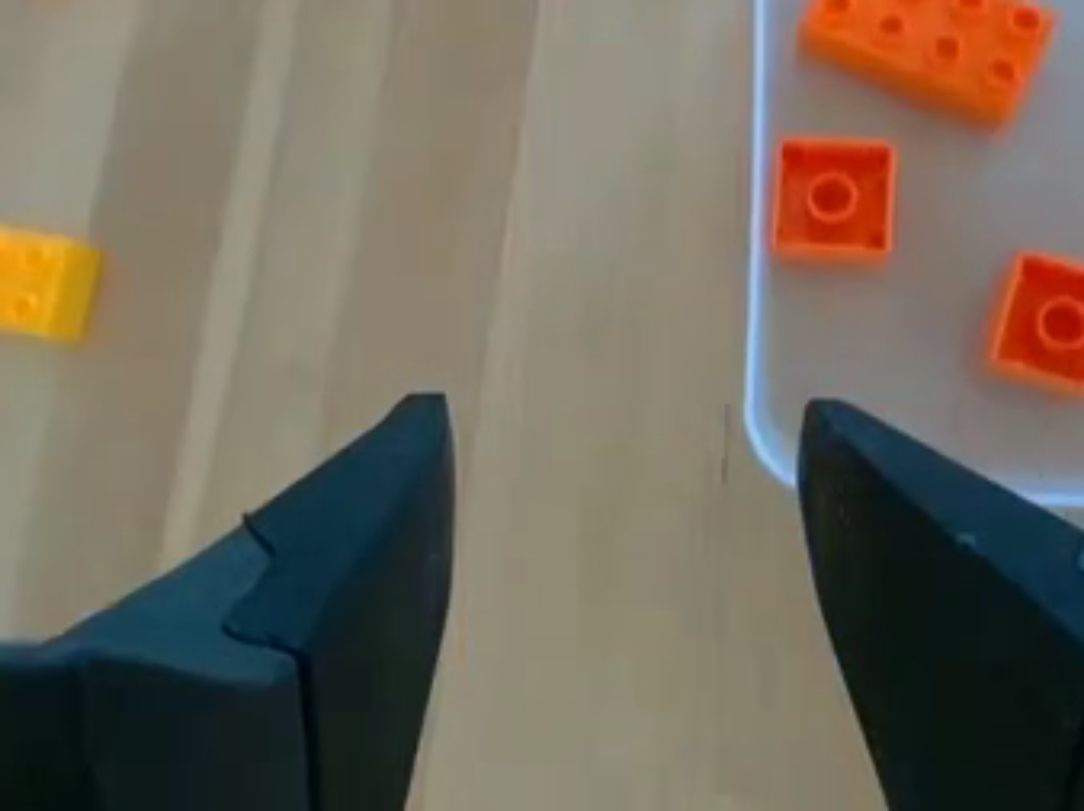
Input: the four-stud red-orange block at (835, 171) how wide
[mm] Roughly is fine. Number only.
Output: 33
